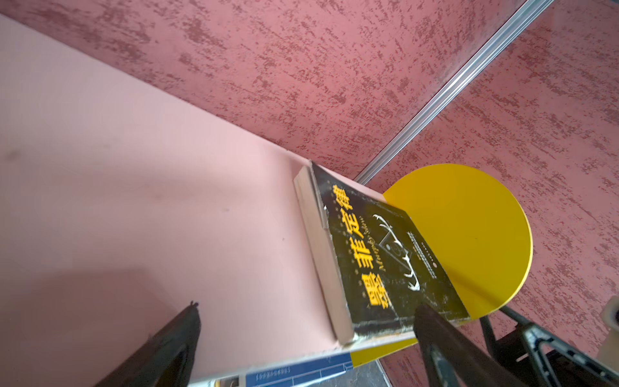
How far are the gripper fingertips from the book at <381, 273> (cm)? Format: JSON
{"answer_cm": 12.0}
